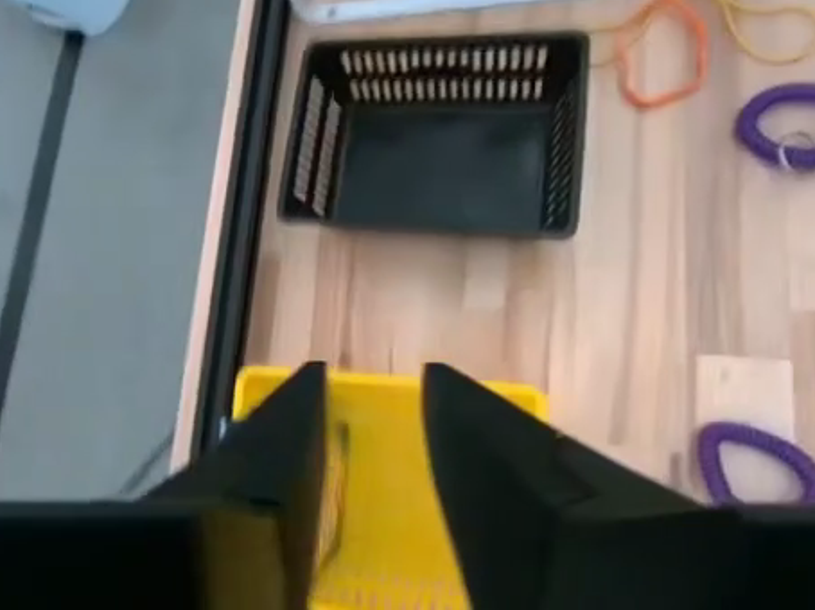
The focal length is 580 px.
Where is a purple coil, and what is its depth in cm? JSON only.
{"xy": [796, 92], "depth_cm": 30.6}
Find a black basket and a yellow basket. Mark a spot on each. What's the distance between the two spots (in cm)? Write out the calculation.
Black basket: at (437, 149), depth: about 36.2 cm
Yellow basket: at (385, 558), depth: about 31.6 cm
Difference across the image: about 23.7 cm
Depth difference = 36.2 - 31.6 = 4.6 cm
Total distance = sqrt(difference across the image^2 + depth difference^2) = sqrt(23.7^2 + 4.6^2) = 24.1 cm
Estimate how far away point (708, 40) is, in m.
0.330
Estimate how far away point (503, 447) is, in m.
0.071
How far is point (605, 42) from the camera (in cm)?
34.7
